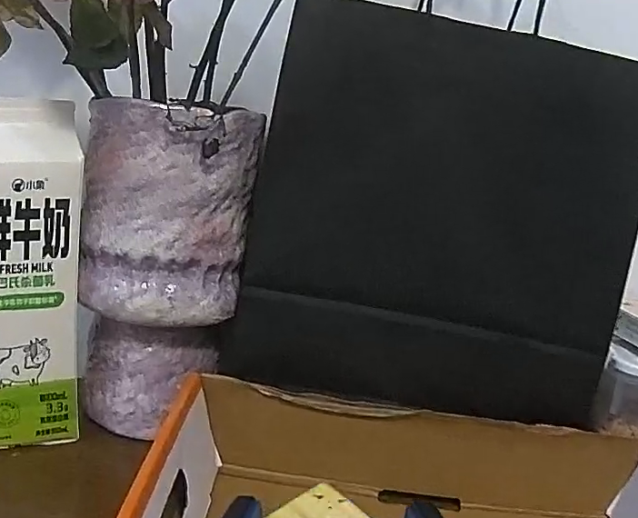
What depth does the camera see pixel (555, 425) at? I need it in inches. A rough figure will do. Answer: Around 17 inches.
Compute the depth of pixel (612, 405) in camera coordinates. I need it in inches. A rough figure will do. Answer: Maybe 17 inches.
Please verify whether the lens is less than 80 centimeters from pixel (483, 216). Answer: yes
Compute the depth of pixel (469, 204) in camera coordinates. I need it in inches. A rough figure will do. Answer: Maybe 17 inches.
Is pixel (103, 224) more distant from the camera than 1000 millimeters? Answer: no
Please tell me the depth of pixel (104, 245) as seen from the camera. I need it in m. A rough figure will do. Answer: 0.43 meters, roughly.
